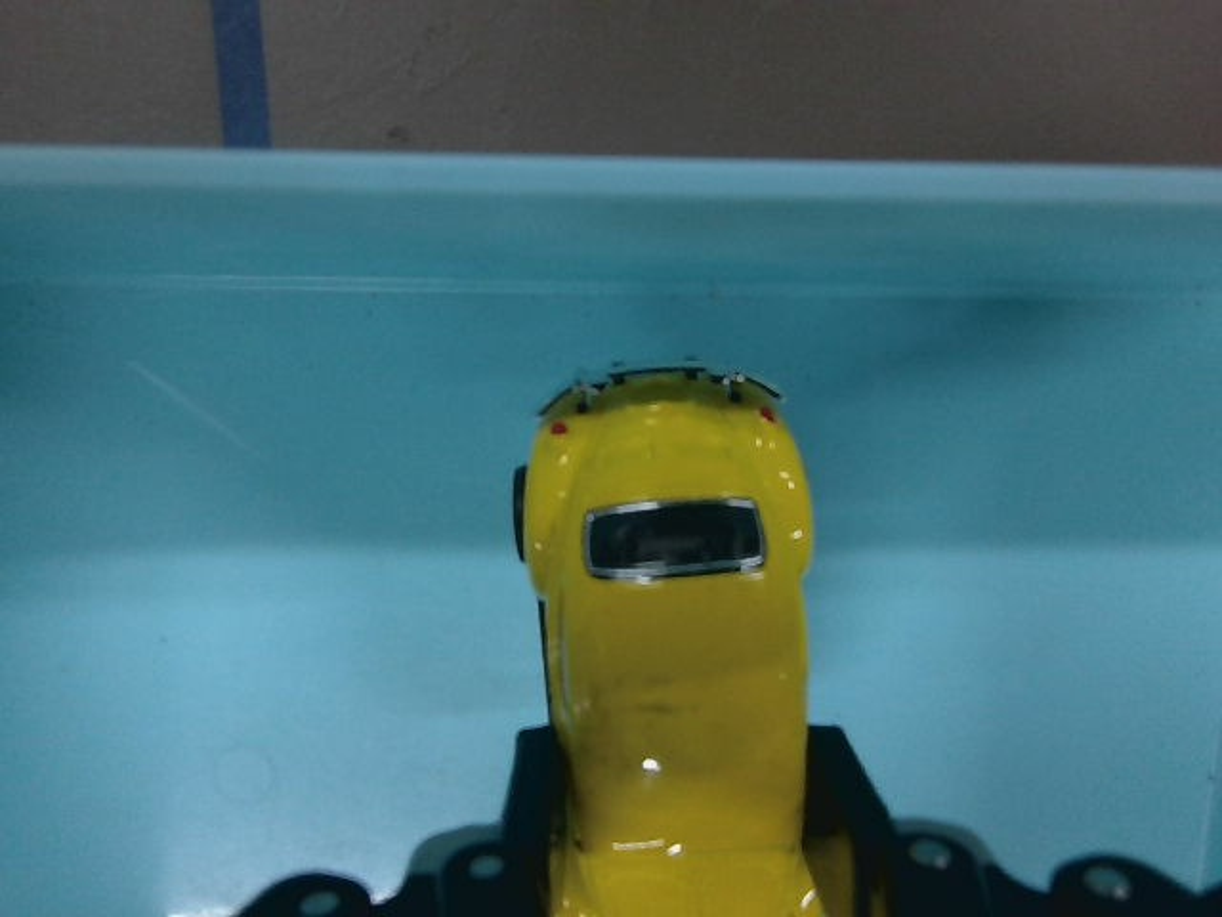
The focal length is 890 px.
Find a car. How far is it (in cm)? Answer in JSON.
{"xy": [663, 520], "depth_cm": 13.5}
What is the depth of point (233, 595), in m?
0.201
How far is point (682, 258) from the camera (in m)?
0.162
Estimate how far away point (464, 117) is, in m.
0.192
